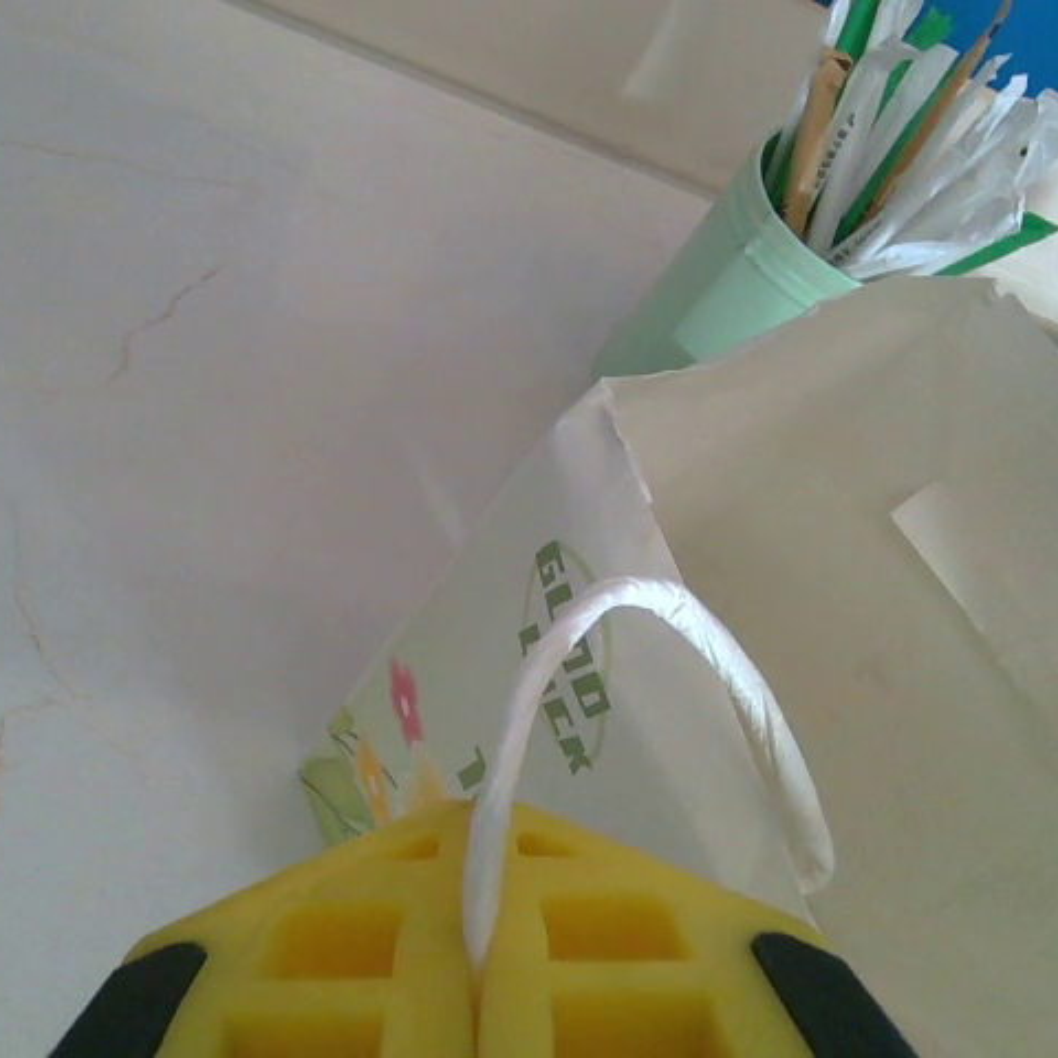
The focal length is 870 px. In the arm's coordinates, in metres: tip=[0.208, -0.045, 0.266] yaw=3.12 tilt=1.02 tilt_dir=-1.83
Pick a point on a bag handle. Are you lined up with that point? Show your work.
Bag handle: pixel (774, 748)
Spot straight below the gripper: (217, 974)
Gap right in the image: about 0.038 m
Gap up in the image: about 0.013 m
Image right, in the arm's axes = (cos(yaw), sin(yaw)) = (cos(3.12), sin(3.12)) = (-1.000, 0.022)
Image up, in the arm's axes = (-sin(yaw), cos(yaw)) = (-0.022, -1.000)
Move = gap right * image right + gap up * image up = 0.038 * (-1.000, 0.022) + 0.013 * (-0.022, -1.000) = (-0.038, -0.012) m
New position = tip + move = (0.208, -0.045) + (-0.038, -0.012) = (0.170, -0.057) m
Length of the move = sqrt((-0.038)^2 + (-0.012)^2) = 0.040 m
Lined up (within 0.02 m)? 0.040 >= 0.02, so no
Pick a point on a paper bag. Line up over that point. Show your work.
Paper bag: pixel (891, 490)
Spot straight below the gripper: (217, 974)
Gap right in the image: about 0.123 m
Gap up in the image: about 0.096 m
Image right, in the arm's axes = (cos(yaw), sin(yaw)) = (cos(3.12), sin(3.12)) = (-1.000, 0.022)
Image up, in the arm's axes = (-sin(yaw), cos(yaw)) = (-0.022, -1.000)
Move = gap right * image right + gap up * image up = 0.123 * (-1.000, 0.022) + 0.096 * (-0.022, -1.000) = (-0.125, -0.093) m
New position = tip + move = (0.208, -0.045) + (-0.125, -0.093) = (0.083, -0.138) m
Length of the move = sqrt((-0.125)^2 + (-0.093)^2) = 0.156 m
Lined up to begin with (within 0.02 m)? 0.156 >= 0.02, so no
